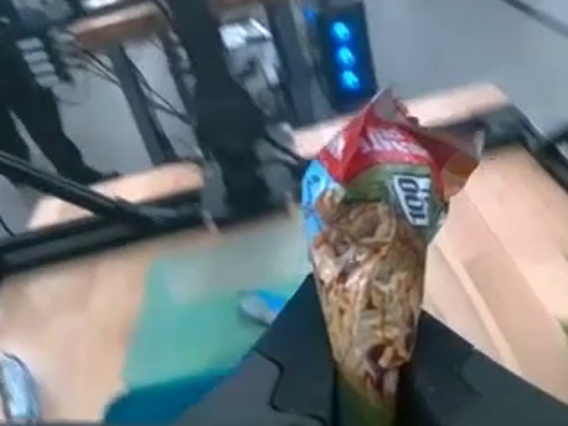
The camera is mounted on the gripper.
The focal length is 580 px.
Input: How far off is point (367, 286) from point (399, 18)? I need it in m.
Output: 3.979 metres.
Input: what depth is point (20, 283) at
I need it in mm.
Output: 775 millimetres.
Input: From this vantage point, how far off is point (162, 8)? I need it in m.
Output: 0.648 metres.
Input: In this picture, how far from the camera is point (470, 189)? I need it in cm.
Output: 70.0 centimetres.
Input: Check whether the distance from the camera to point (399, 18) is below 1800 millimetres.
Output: No.
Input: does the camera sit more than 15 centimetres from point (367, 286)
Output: No.
